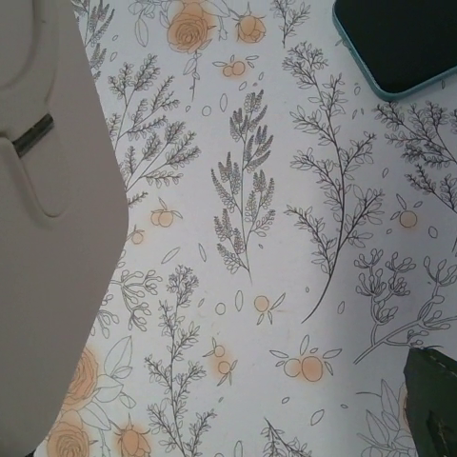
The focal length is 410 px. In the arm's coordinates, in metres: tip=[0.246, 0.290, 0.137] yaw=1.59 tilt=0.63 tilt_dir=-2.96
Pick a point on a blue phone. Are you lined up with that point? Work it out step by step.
Blue phone: pixel (416, 40)
Spot straight below the gripper: (260, 337)
Offset right in the image ≈ 0.089 m
Offset up in the image ≈ 0.157 m
Image right, in the arm's axes = (cos(yaw), sin(yaw)) = (cos(1.59), sin(1.59)) = (-0.019, 1.000)
Image up, in the arm's axes = (-sin(yaw), cos(yaw)) = (-1.000, -0.019)
Move = offset right × image right + offset up × image up = 0.089 × (-0.019, 1.000) + 0.157 × (-1.000, -0.019) = (-0.159, 0.086) m
Goal = tip + move = (0.246, 0.290) + (-0.159, 0.086) = (0.087, 0.376) m
Length of the move = √((-0.159)² + 0.086²) = 0.181 m
Lined up (within 0.02 m)? 0.181 ≥ 0.02, so no
